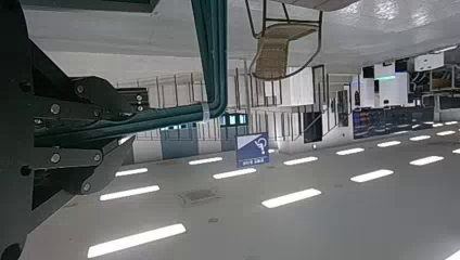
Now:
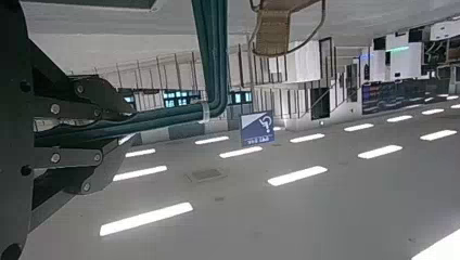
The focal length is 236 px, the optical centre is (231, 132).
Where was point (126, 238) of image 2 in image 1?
out of view
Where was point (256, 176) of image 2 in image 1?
[250, 197]
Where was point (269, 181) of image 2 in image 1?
[264, 203]
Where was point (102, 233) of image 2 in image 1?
[90, 255]
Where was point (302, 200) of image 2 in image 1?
[297, 223]
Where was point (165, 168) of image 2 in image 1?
[157, 188]
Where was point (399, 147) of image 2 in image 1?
[390, 172]
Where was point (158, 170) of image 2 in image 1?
[150, 190]
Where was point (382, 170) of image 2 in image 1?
[375, 194]
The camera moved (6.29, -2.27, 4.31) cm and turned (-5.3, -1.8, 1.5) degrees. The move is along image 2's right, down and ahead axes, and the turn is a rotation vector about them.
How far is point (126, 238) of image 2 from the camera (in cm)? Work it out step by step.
In image 1: out of view, so can't triangulate
Depth ≈ 300.4 cm
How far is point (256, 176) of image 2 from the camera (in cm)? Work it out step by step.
In image 1: (250, 197)
Lens distortion: small
Without the rotation = (250, 197) rotated by (5.3, 1.8, -1.5) degrees = (258, 174)
Shift in x = 258 − 256 = 2 px, too small to triangulate
Depth ≈ 458.8 cm
